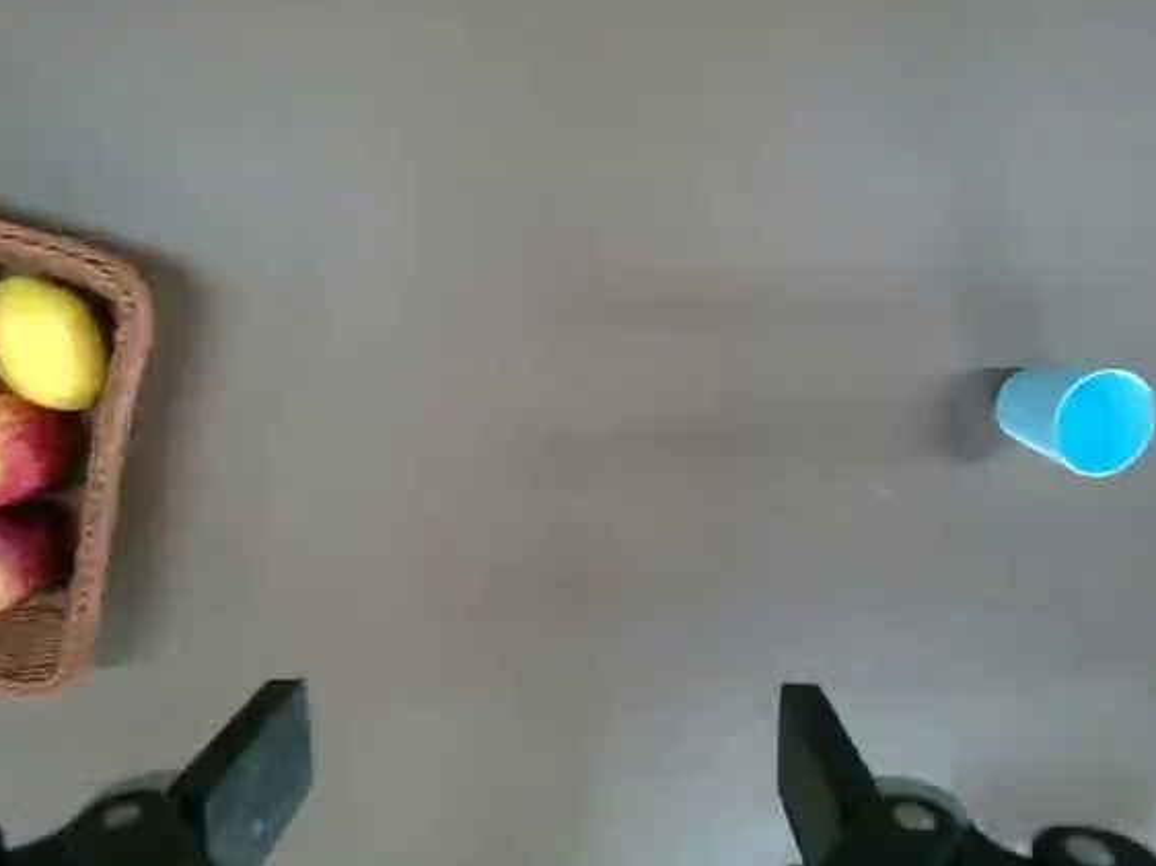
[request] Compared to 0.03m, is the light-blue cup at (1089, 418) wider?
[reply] Yep
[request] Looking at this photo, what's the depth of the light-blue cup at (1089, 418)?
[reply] 0.564m
